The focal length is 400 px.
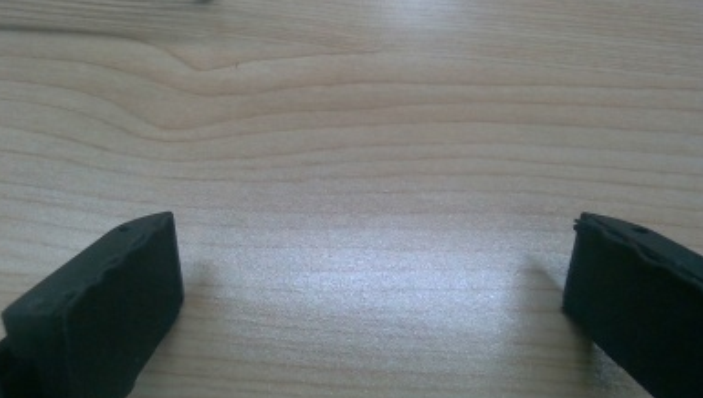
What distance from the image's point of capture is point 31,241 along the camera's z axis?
103 millimetres

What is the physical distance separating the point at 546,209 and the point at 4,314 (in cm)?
12.0

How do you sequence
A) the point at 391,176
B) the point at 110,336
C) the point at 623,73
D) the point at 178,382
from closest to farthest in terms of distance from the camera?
the point at 110,336, the point at 178,382, the point at 391,176, the point at 623,73

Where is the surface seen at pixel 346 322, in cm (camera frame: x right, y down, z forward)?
(-0.1, 3.0, 9.7)

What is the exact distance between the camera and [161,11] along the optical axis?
0.145 meters

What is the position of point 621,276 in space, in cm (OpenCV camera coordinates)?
(4.9, 1.4, 7.3)

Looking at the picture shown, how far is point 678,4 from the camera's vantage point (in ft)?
0.504

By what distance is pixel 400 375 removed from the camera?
0.092 metres

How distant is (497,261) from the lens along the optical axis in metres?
0.106

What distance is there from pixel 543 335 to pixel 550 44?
101mm

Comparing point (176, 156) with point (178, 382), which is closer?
point (178, 382)

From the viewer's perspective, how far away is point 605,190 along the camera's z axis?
0.117m

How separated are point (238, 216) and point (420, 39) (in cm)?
8.9

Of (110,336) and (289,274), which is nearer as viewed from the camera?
(110,336)

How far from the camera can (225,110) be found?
125 mm

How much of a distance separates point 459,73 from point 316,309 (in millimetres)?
90

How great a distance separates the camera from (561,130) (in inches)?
4.96

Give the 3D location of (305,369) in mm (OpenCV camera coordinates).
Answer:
(-11, 40, 92)

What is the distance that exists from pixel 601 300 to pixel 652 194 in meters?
0.058

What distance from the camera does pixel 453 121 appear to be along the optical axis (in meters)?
0.126

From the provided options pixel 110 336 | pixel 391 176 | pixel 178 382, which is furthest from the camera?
pixel 391 176

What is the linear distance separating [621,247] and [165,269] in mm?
86

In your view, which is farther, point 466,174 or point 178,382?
point 466,174
